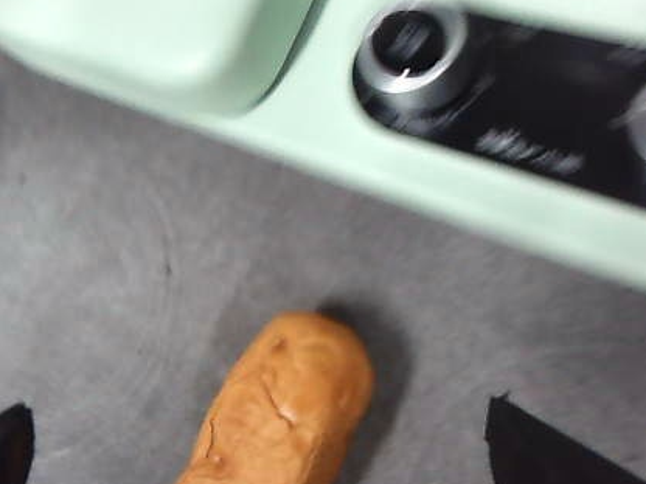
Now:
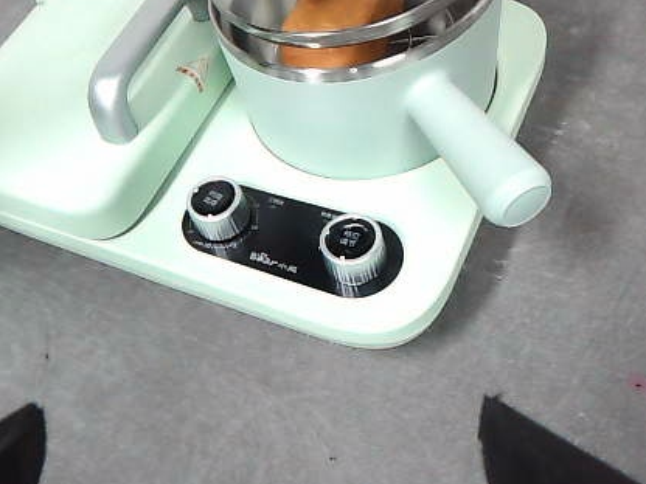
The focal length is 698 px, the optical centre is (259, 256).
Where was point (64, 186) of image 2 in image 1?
[154, 32]
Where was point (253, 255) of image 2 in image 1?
[488, 139]
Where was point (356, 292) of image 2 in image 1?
out of view
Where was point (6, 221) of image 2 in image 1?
[82, 79]
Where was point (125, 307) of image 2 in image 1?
[266, 197]
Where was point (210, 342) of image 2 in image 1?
[402, 254]
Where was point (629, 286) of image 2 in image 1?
out of view
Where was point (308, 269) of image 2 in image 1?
[602, 161]
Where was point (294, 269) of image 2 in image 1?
[572, 161]
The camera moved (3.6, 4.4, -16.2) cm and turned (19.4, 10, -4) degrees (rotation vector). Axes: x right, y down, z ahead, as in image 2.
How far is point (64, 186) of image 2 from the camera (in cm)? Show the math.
Match in image 1: (154, 32)
Lens distortion: small
Without the rotation = (154, 32) rotated by (-19.4, -10, 4) degrees = (40, 261)
Parallax in y = 261 - 186 = 75 px
Pixels from centre = 261 - 256 = 5 px
Depth = (focal length · move down - pixels from centre · move ahead) / parallax = (698 · 4.4 - 5 · (-16.2)) / 75 = (3071.2 - (-81)) / 75 = 3152.2 / 75 = 42.0 cm
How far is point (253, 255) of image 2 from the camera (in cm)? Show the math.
Match in image 1: (488, 139)
Lens distortion: small
Without the rotation = (488, 139) rotated by (-19.4, -10, 4) degrees = (358, 390)
Parallax in y = 390 - 255 = 135 px
Pixels from centre = 390 - 256 = 134 px
Depth = (focal length · move down - pixels from centre · move ahead) / parallax = (698 · 4.4 - 134 · (-16.2)) / 135 = (3071.2 - (-2170.8)) / 135 = 5242 / 135 = 38.8 cm
